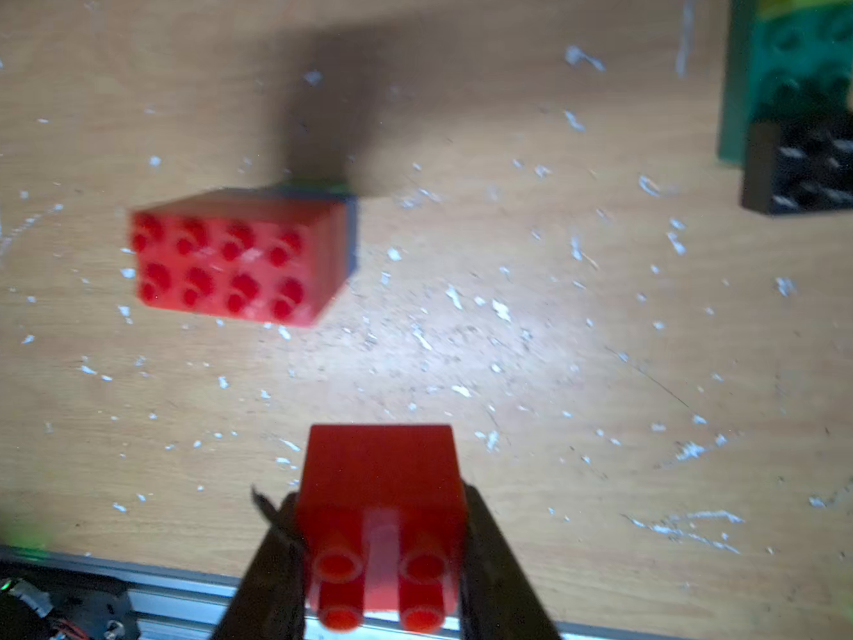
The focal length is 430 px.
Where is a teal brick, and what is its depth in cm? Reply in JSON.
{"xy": [789, 54], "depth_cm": 14.9}
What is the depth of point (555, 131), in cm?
19.2
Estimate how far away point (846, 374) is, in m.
0.193
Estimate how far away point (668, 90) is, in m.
0.178
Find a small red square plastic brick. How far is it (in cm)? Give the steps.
Position in the image: (380, 500)
Edge pixels: (298, 528), (465, 529)
Size in pixels = √((465 - 298)² + (529 - 528)²) = 167 px
Physical size ≈ 3.0 cm
Distance from the camera = focal length · physical size / size in pixels = 430 · 3.0 / 167 = 7.7 cm
